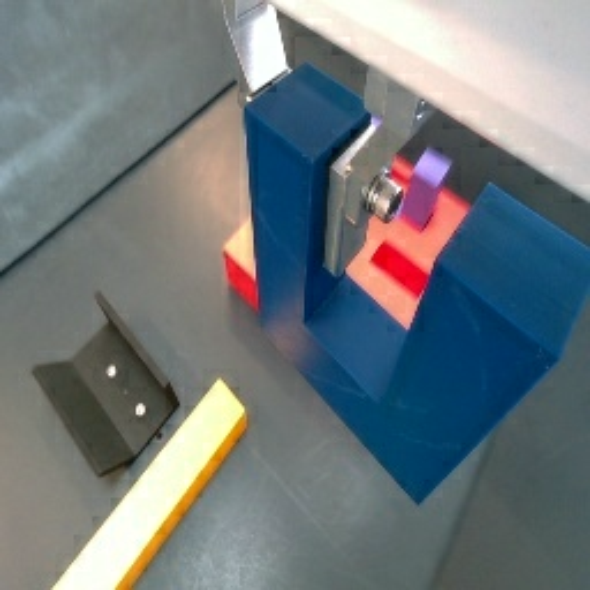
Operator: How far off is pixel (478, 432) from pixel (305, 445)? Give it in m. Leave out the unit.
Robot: 0.280
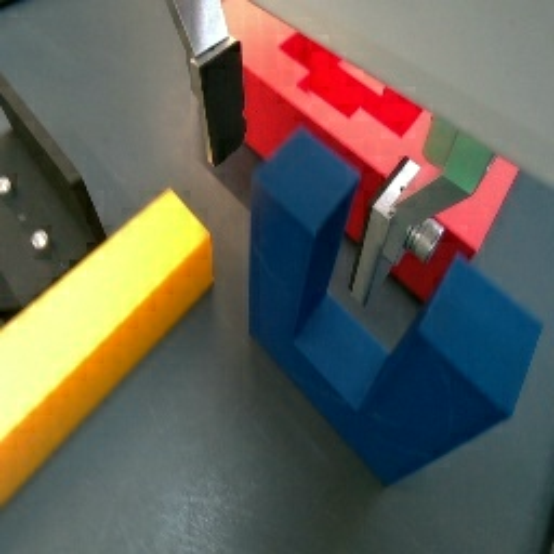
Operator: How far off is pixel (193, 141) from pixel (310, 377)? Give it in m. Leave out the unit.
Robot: 0.178
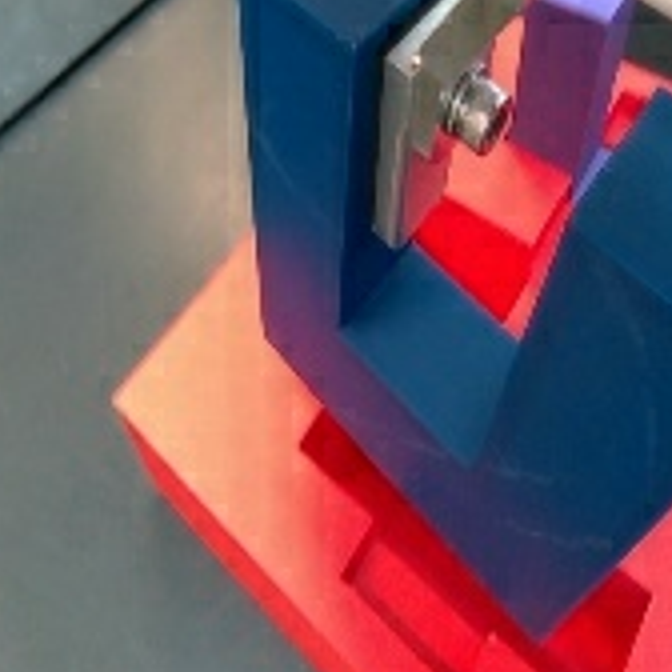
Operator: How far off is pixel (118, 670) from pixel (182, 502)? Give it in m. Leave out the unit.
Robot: 0.052
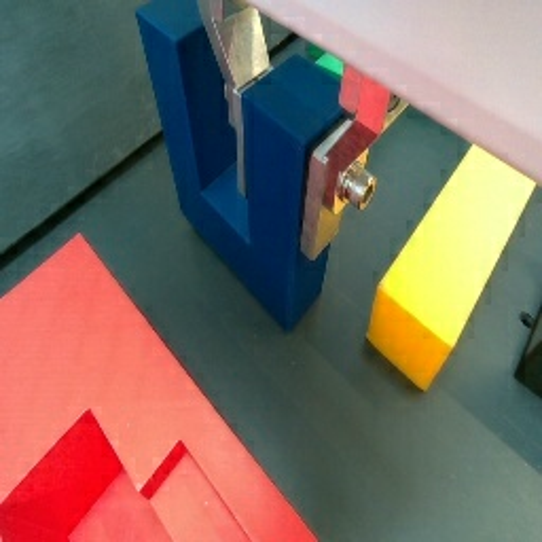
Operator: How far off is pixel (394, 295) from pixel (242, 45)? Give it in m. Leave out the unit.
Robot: 0.104
